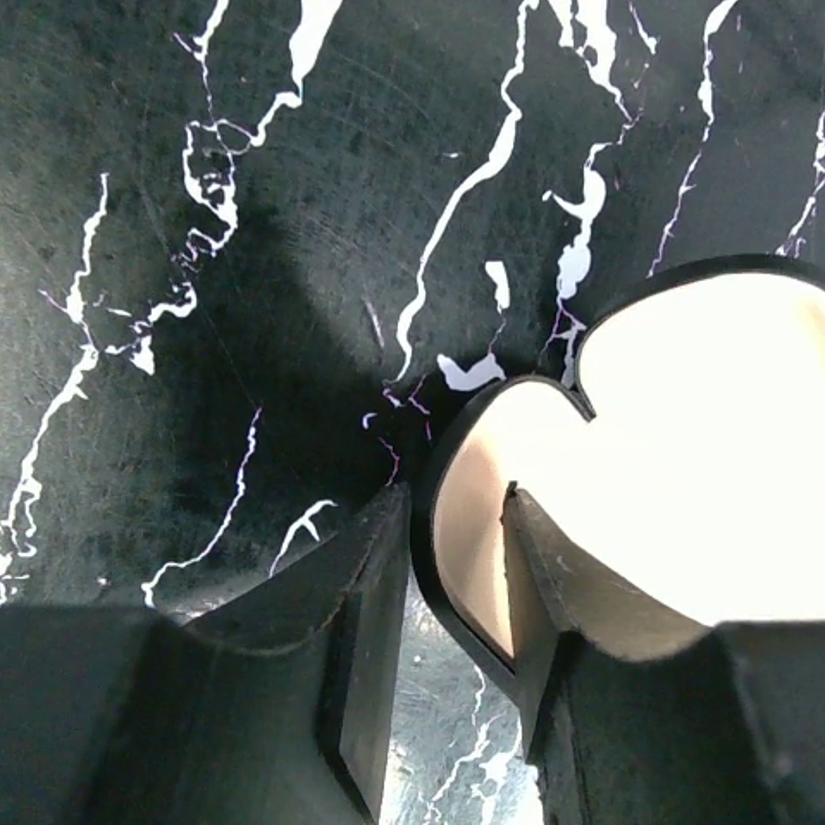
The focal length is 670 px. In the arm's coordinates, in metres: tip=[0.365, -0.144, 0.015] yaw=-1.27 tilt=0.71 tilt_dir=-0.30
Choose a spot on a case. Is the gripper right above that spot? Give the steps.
Case: pixel (736, 464)
Spot straight below the gripper: (453, 505)
Offset right in the image ~ 0.065 m
Offset up in the image ~ 0.006 m
Image right, in the arm's axes = (cos(yaw), sin(yaw)) = (cos(-1.27), sin(-1.27)) = (0.296, -0.955)
Image up, in the arm's axes = (-sin(yaw), cos(yaw)) = (0.955, 0.296)
Move = offset right * image right + offset up * image up = 0.065 * (0.296, -0.955) + 0.006 * (0.955, 0.296) = (0.025, -0.060) m
New position = tip + move = (0.365, -0.144) + (0.025, -0.060) = (0.390, -0.204) m
Distance to move = sqrt(0.025**2 + (-0.060)**2) = 0.065 m
Lined up (within 0.02 m)? 0.065 >= 0.02, so no
